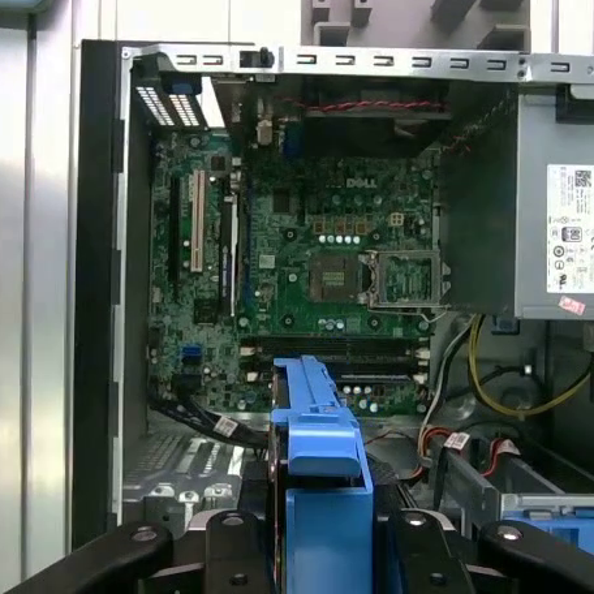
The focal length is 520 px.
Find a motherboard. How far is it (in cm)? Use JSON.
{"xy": [288, 255], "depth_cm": 45.0}
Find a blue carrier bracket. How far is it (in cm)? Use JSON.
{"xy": [328, 538], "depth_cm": 12.5}
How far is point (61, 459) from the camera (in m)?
0.47
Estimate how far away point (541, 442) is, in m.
0.44
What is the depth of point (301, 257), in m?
0.45
